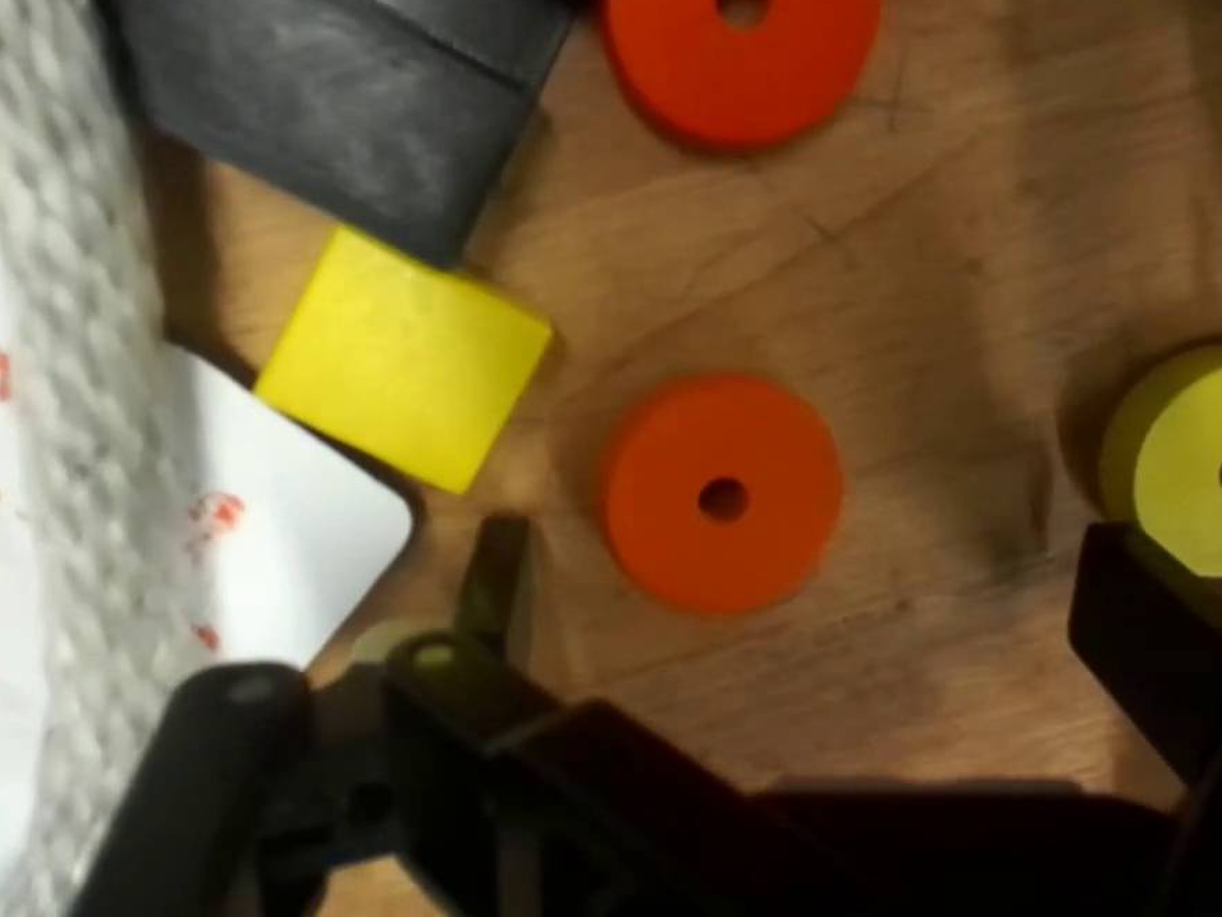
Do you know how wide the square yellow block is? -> 32 mm
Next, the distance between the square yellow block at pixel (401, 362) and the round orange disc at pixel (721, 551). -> 54 mm
